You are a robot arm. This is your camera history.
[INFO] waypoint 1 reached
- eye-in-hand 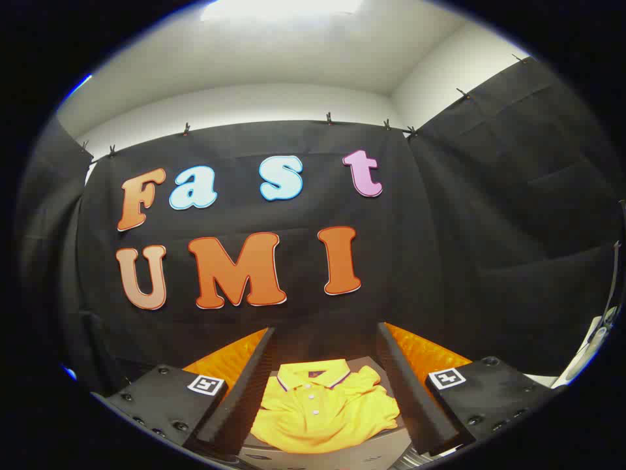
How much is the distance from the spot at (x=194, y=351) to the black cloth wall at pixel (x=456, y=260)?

It comes to 131.2 cm.

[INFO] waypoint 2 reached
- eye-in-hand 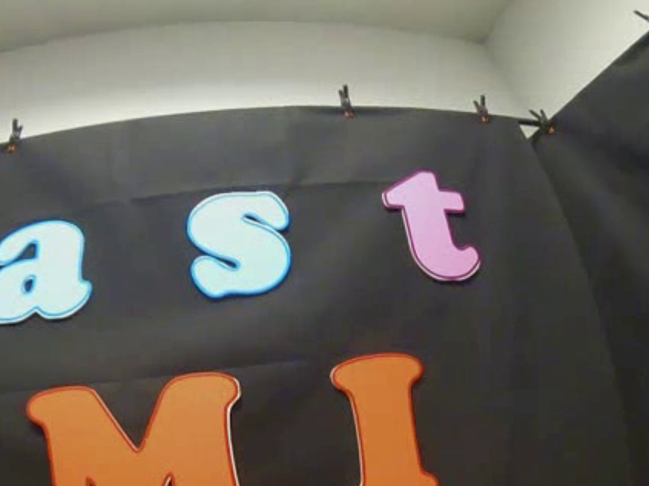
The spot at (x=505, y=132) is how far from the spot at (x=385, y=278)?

Roughly 67.6 cm in a straight line.

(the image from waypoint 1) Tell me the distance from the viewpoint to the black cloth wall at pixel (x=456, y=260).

87.6 cm or so.

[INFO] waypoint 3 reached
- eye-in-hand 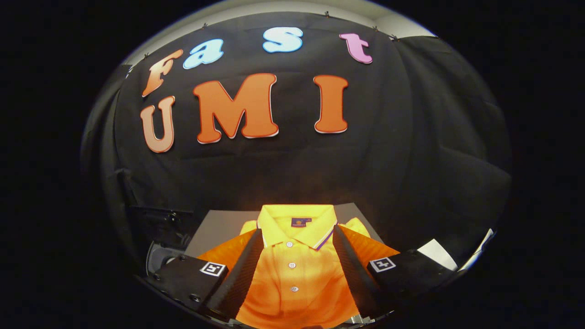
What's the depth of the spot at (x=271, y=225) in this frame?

Roughly 23.1 cm.

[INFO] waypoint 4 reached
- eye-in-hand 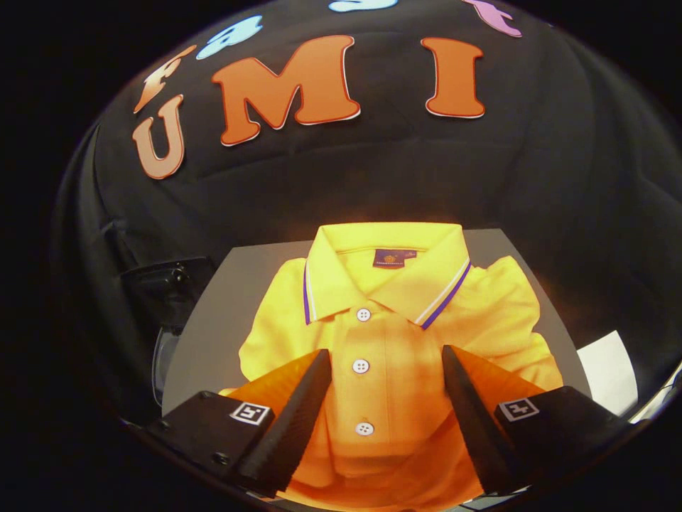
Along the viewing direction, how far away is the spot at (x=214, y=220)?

Approximately 68.5 cm.

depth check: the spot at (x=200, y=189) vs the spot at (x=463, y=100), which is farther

That would be the spot at (x=200, y=189).

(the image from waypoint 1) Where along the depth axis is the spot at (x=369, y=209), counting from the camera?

It's about 96.2 cm away.

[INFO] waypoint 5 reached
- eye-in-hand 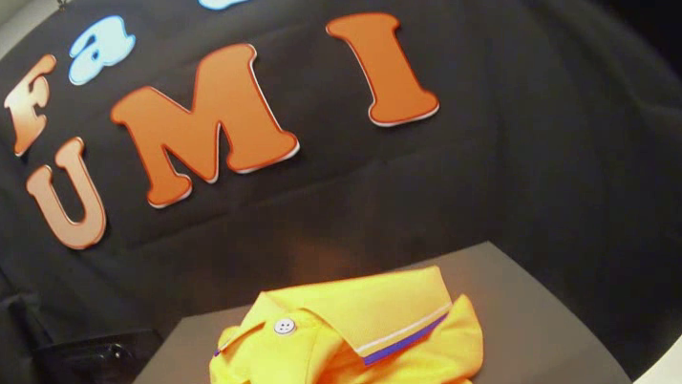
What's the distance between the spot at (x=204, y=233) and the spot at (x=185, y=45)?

37.2 cm

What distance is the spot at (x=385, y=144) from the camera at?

Approximately 47.3 cm.

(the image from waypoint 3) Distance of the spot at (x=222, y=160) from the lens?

Approximately 61.5 cm.

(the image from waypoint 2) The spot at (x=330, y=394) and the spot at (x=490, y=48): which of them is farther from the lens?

The spot at (x=490, y=48) is more distant.

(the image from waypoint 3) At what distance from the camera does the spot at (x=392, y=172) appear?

I'd say 73.4 cm.

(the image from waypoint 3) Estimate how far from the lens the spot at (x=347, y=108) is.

It's 59.0 cm away.

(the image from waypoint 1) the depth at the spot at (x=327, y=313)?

Maybe 81.5 cm.

